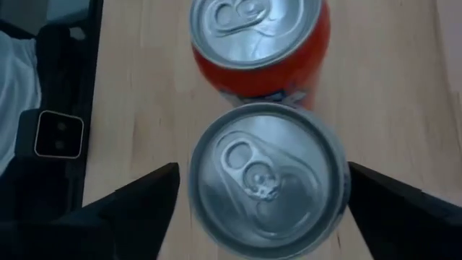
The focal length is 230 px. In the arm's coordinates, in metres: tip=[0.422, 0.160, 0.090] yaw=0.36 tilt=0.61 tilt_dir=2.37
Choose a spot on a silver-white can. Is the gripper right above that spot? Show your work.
Silver-white can: pixel (266, 180)
Going straight down, the gripper lands at: (255, 171)
Offset right in the picture ≈ 0.009 m
Offset up in the picture ≈ -0.004 m
Picture right, in the arm's axes = (cos(yaw), sin(yaw)) = (cos(0.36), sin(0.36)) = (0.936, 0.352)
Picture up, in the arm's axes = (-sin(yaw), cos(yaw)) = (-0.352, 0.936)
Move = offset right * picture right + offset up * picture up = 0.009 * (0.936, 0.352) + (-0.004) * (-0.352, 0.936) = (0.010, -0.001) m
New position = tip + move = (0.422, 0.160) + (0.010, -0.001) = (0.432, 0.159) m
Length of the move = sqrt(0.010^2 + (-0.001)^2) = 0.010 m
Lined up (within 0.02 m)? 0.010 < 0.02, so yes
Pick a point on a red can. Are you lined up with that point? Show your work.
Red can: pixel (260, 43)
Going straight down, the gripper lands at: (255, 171)
Offset right in the picture ≈ 0.008 m
Offset up in the picture ≈ 0.048 m
Picture right, in the arm's axes = (cos(yaw), sin(yaw)) = (cos(0.36), sin(0.36)) = (0.936, 0.352)
Picture up, in the arm's axes = (-sin(yaw), cos(yaw)) = (-0.352, 0.936)
Move = offset right * picture right + offset up * picture up = 0.008 * (0.936, 0.352) + 0.048 * (-0.352, 0.936) = (-0.009, 0.048) m
New position = tip + move = (0.422, 0.160) + (-0.009, 0.048) = (0.413, 0.208) m
Length of the move = sqrt((-0.009)^2 + 0.048^2) = 0.049 m
Lined up (within 0.02 m)? 0.049 >= 0.02, so no
